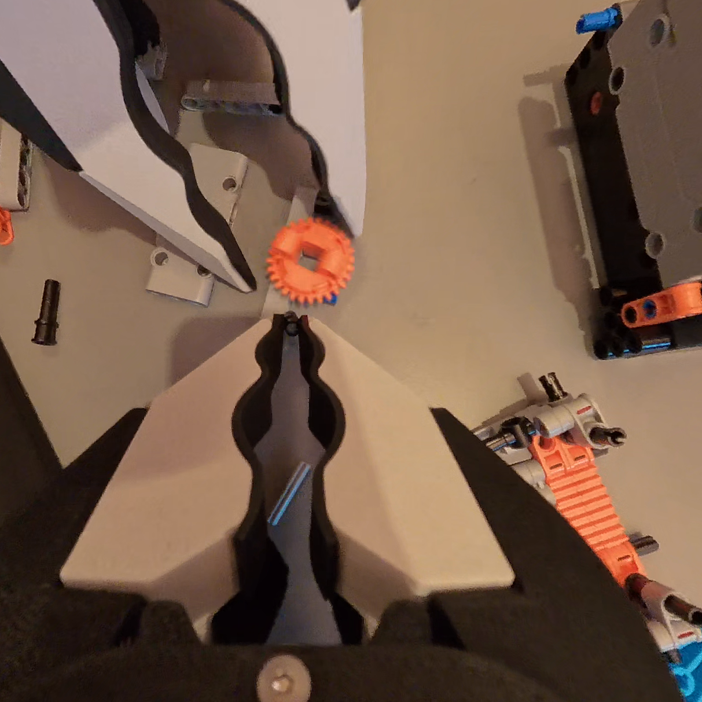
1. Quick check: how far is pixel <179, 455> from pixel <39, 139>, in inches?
I get 3.5 in.
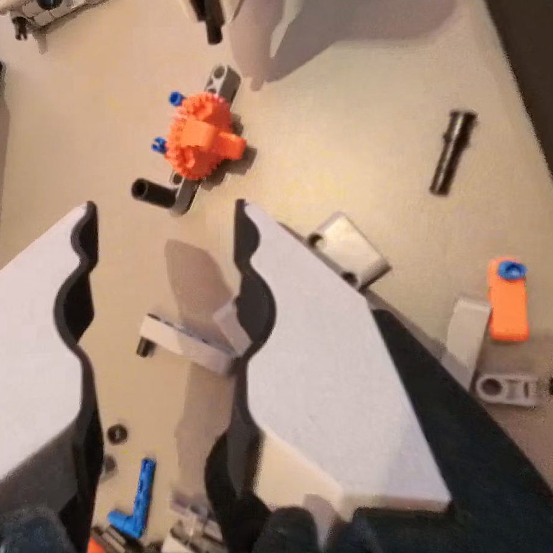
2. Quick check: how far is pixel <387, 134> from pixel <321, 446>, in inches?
I get 4.7 in.
